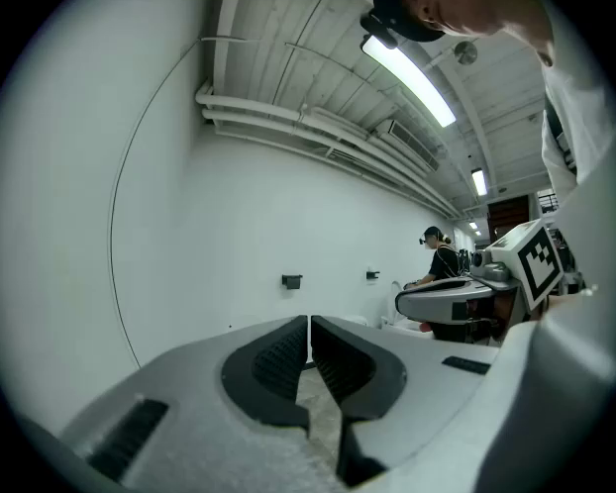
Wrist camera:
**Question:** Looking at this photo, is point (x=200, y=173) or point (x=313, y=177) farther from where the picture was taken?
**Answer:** point (x=313, y=177)

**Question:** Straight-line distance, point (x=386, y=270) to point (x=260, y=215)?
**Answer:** 1.85 meters

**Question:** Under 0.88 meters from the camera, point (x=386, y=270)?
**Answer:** no

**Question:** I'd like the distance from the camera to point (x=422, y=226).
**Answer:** 2.68 meters

